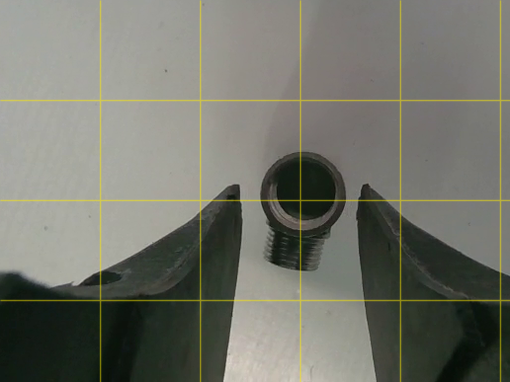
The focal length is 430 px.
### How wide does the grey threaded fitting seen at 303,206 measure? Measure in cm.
2.4 centimetres

